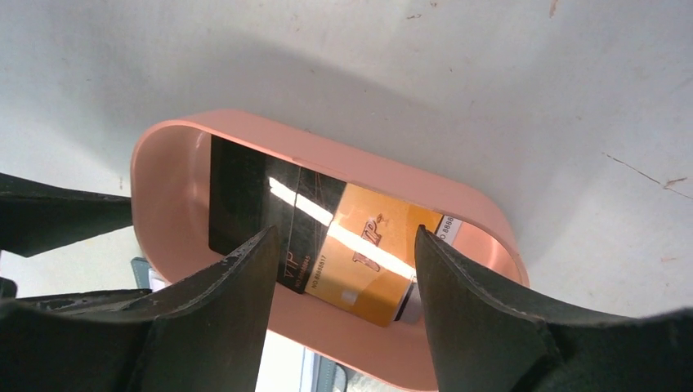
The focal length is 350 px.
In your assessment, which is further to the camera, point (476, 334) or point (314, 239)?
point (314, 239)

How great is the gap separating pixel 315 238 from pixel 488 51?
0.401 feet

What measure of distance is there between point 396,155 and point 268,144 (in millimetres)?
63

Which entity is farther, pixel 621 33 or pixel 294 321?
pixel 294 321

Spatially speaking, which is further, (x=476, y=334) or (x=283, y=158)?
(x=283, y=158)

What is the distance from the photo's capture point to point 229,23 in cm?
17.3

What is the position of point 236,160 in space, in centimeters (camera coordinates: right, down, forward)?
(-6.0, -1.9, 18.8)

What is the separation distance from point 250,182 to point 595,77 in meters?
0.17

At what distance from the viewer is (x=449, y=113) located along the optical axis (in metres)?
0.16

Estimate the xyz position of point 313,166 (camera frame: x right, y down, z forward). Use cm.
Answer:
(-1.4, -1.2, 14.1)

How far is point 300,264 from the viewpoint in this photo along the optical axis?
7.95 inches

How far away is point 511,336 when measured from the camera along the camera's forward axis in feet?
0.21

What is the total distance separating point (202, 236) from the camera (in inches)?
8.45

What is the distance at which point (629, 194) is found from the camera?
15.1 cm

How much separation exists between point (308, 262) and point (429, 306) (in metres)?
0.09

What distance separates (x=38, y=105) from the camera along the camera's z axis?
230 mm

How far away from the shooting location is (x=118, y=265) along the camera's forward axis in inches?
10.61

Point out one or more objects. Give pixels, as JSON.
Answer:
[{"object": "pale card", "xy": [449, 224]}]
